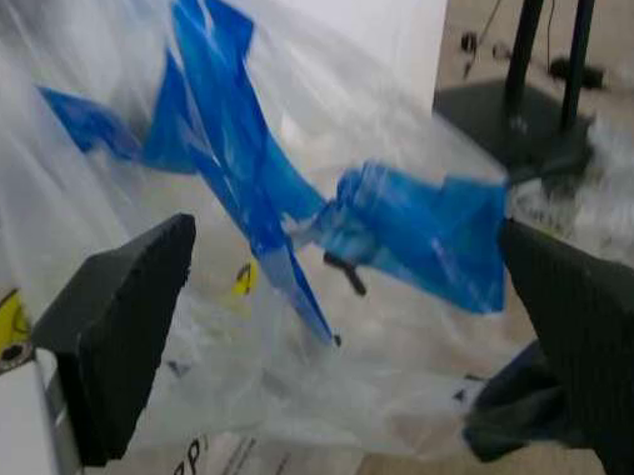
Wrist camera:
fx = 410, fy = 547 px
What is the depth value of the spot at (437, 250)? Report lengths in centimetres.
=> Roughly 21.2 centimetres from the viewpoint.
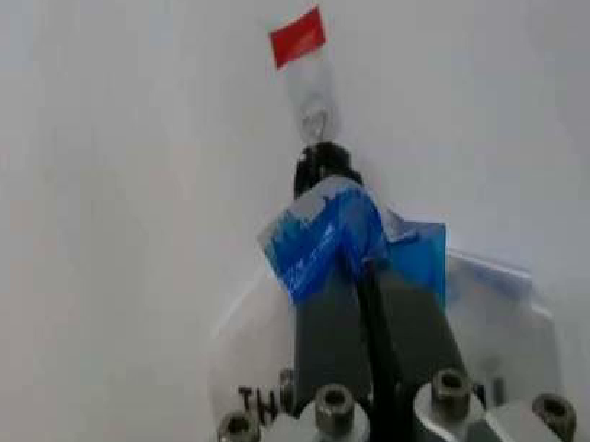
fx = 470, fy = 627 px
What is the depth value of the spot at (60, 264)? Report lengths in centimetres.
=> Roughly 58.4 centimetres from the viewpoint.
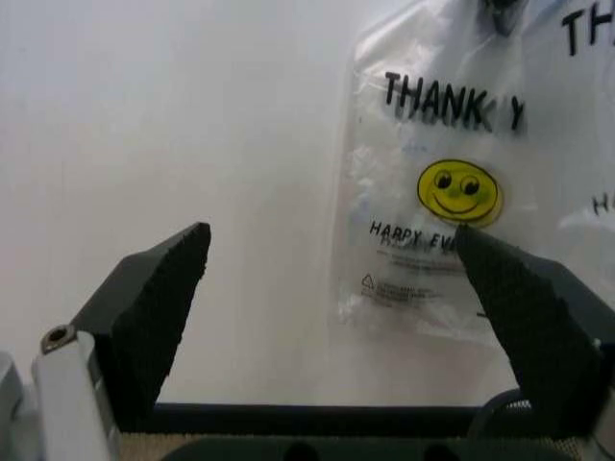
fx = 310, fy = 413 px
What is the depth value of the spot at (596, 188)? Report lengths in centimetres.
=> Roughly 45.5 centimetres from the viewpoint.
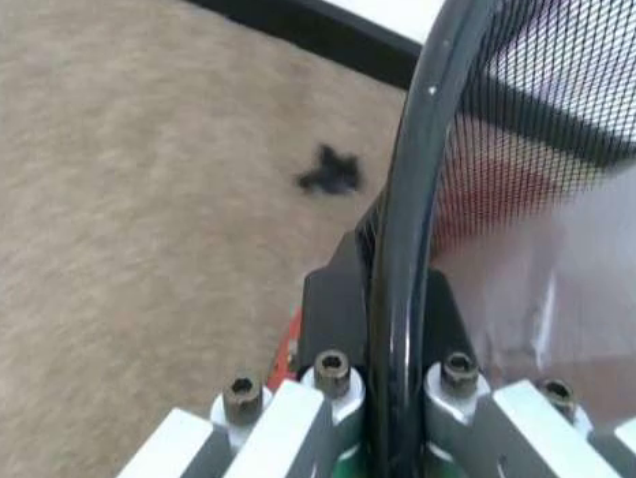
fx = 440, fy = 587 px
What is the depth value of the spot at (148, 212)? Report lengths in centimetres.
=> Roughly 37.1 centimetres from the viewpoint.
